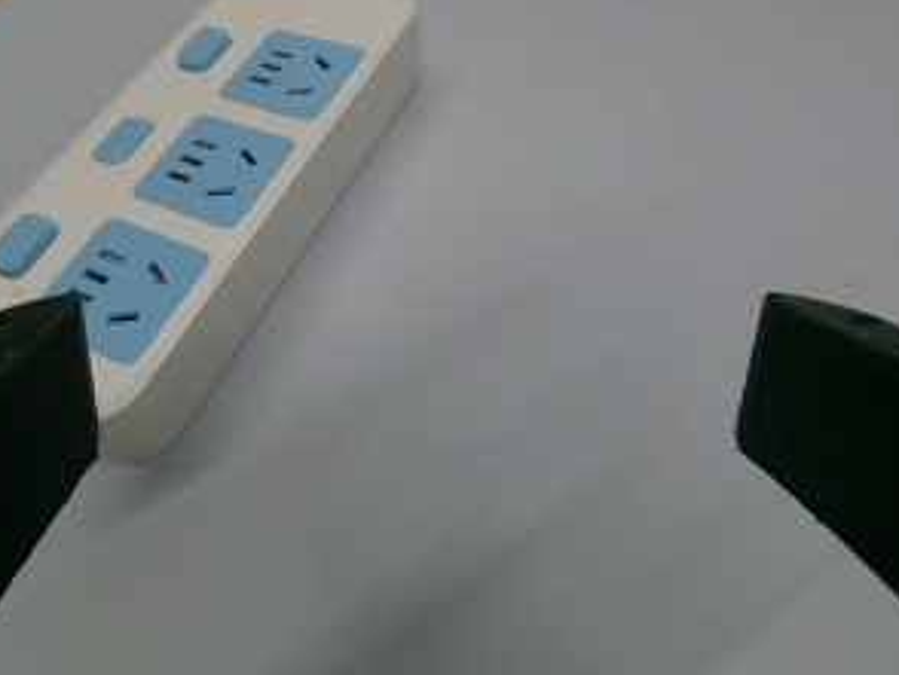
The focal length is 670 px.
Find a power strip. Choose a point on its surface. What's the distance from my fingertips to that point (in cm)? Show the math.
Where the fingertips would meet: pixel (426, 320), depth ≈ 11.2 cm
Power strip: pixel (166, 221), depth ≈ 16.9 cm
Forward = object depth - fingertip depth = 16.9 - 11.2 = 5.7 cm
Right of the fingertips ≈ -6.1 cm
Down from the fingertips ≈ -2.4 cm
Total distance = √(forward² + right² + down²) = √(5.7² + (-6.1)² + (-2.4)²) = 8.7 cm
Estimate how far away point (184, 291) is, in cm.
15.6
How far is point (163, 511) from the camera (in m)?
0.158
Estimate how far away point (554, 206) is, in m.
0.195
